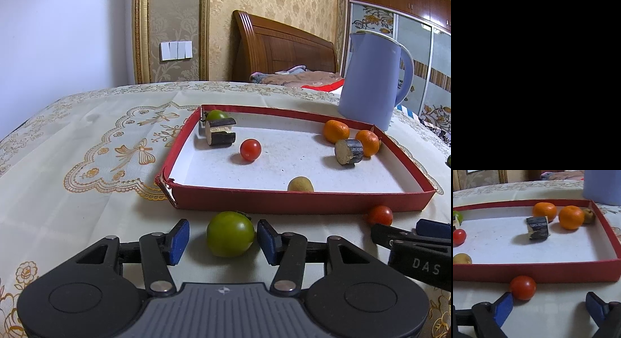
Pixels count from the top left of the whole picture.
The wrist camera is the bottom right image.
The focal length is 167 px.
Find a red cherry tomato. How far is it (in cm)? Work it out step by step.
Location: (523, 287)
Edge pixels: (516, 277), (530, 299)
Apparent size = sqrt((530 - 516)^2 + (299 - 277)^2) = 26 px
Physical size ≈ 2.6 cm
Distance = focal length * physical size / apparent size = 167 * 2.6 / 26 = 16.7 cm
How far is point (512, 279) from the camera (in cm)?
18.1
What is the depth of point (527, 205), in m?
0.324
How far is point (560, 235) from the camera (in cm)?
27.0
